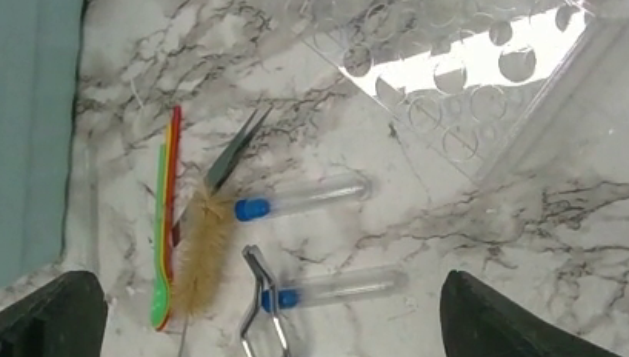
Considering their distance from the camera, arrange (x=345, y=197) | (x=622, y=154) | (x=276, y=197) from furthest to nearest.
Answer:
(x=276, y=197), (x=345, y=197), (x=622, y=154)

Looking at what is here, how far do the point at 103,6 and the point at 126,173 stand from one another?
4.18 inches

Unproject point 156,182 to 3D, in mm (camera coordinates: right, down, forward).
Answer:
(-101, 3, 420)

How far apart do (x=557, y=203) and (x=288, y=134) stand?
141 mm

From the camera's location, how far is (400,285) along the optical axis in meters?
0.331

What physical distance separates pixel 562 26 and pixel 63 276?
0.217 m

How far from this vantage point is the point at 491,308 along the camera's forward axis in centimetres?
11.5

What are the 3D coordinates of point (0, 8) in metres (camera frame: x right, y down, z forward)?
(-0.177, -0.096, 0.371)

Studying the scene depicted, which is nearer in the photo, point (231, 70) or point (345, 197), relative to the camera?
point (345, 197)

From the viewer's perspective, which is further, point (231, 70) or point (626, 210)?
point (231, 70)

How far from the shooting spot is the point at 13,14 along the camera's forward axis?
380 millimetres

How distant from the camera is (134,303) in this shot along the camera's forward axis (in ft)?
1.485

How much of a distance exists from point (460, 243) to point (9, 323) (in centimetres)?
23.5

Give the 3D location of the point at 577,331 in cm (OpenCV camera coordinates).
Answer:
(11.2, 6.5, 28.6)

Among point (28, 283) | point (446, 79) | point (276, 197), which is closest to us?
point (446, 79)

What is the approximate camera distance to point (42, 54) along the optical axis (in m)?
0.409

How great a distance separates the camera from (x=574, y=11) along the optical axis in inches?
10.47

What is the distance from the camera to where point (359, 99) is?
0.327m

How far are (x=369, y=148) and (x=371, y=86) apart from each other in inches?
1.17

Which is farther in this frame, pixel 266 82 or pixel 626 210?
pixel 266 82

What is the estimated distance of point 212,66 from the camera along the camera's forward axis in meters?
0.377

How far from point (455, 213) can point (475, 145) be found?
33 millimetres

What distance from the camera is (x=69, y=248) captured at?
487mm
